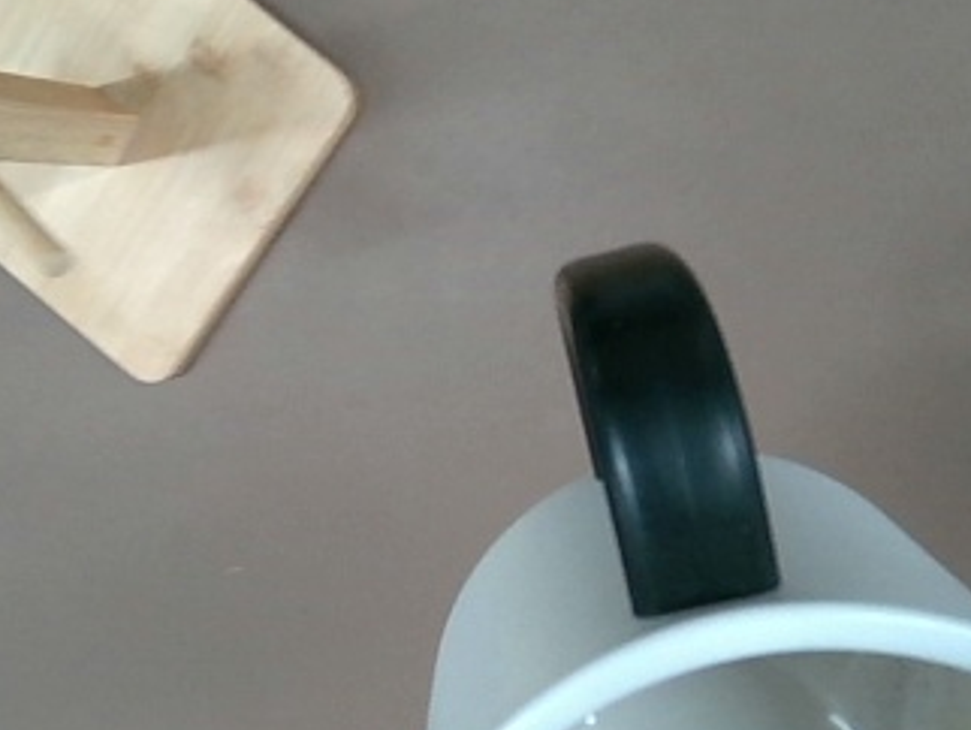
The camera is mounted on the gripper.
Depth of the black handle @ (673, 457) from the viewer? A rough figure will do.
12 centimeters
How long is the black handle @ (673, 457) physically? A rough figure will do.
4 centimeters
Does a 3 centimeters opening suffice to grasp the black handle @ (673, 457) across its width? Yes or no?
Yes
